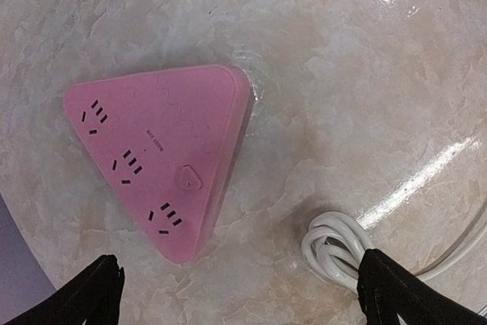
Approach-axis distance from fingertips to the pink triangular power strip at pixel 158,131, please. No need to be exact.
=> 9 cm
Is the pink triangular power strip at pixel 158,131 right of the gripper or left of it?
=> left
